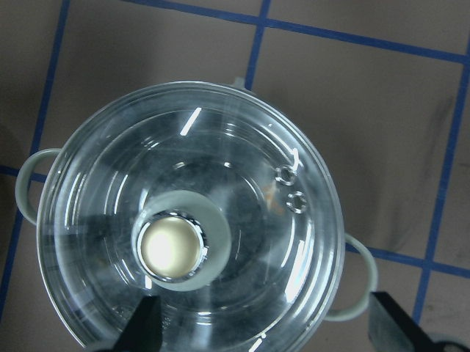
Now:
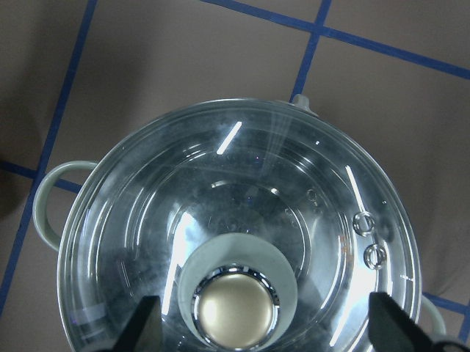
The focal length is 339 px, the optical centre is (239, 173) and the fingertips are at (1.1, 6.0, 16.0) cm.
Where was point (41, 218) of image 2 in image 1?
[22, 200]
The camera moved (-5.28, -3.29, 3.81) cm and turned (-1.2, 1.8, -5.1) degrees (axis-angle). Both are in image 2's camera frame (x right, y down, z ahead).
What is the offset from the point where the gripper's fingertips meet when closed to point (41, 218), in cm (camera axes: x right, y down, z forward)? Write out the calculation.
Match in image 1: (22, 200)
Lens distortion: small
Without the rotation = (22, 200) rotated by (1.2, -1.8, 5.1) degrees = (6, 173)
Disparity in y = 173 - 218 = -45 px
Pixels from centre = 173 - 173 = 0 px
Depth = (focal length × move down - pixels from centre × move ahead) / disparity = (339 × (-3.29) - 0 × 3.81) / (-45) = (-1115.31 - 0) / (-45) = -1115.31 / (-45) = 24.8 cm
Right of the camera = (x - centre x) × depth / focal length = (41 - 239) × 24.8 / 339 = -14.5 cm
Down from the camera = (y - centre y) × depth / focal length = (218 - 173) × 24.8 / 339 = 3.3 cm
Offset = (right, down, depth) - fingertips = (-14.5, 3.3, 24.8) - (1.1, 6.0, 16.0) = (-15.6, -2.7, 8.8) cm
Between the fingers? no
